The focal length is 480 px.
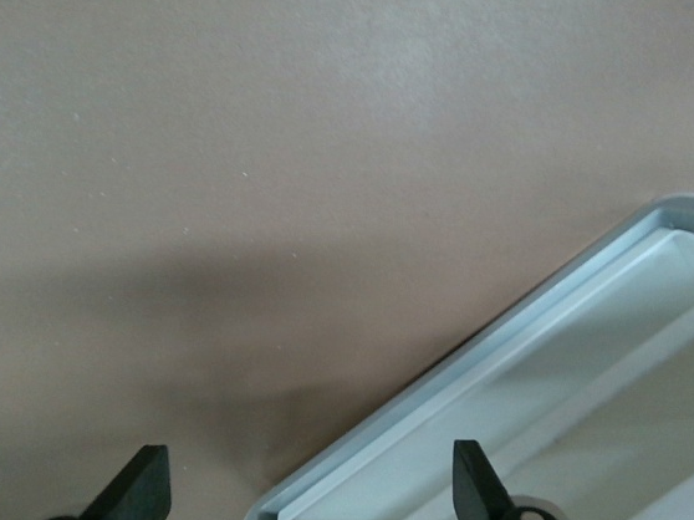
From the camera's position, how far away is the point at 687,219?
0.226 m

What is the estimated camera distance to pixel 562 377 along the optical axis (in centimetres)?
22.8

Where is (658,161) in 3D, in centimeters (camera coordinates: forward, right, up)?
(24.4, 15.8, 5.0)

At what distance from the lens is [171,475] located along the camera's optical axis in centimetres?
26.8

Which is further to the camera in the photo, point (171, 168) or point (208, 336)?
point (208, 336)

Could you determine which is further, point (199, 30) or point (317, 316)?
point (317, 316)

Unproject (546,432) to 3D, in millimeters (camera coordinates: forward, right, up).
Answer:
(218, 91, -79)

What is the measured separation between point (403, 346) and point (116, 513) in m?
0.169

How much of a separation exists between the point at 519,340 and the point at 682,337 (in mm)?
69

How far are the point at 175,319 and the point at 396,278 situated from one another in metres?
0.115

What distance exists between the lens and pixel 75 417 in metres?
0.254

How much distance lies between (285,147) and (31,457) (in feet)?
0.714

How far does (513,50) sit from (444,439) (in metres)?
0.192

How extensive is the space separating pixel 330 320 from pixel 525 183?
12.1 centimetres

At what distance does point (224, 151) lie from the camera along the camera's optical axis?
0.228 meters

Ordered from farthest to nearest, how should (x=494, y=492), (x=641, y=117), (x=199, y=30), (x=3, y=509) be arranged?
(x=3, y=509) > (x=641, y=117) > (x=199, y=30) > (x=494, y=492)

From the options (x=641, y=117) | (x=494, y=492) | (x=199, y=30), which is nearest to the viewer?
(x=494, y=492)

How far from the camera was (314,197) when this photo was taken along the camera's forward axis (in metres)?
0.236

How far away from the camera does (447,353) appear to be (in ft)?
0.857

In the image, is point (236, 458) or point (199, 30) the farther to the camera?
point (236, 458)

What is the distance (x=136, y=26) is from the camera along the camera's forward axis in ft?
0.697

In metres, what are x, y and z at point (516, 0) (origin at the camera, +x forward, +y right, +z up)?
(0.222, 0.077, 0.118)

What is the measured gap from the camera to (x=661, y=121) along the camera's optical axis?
0.239 meters
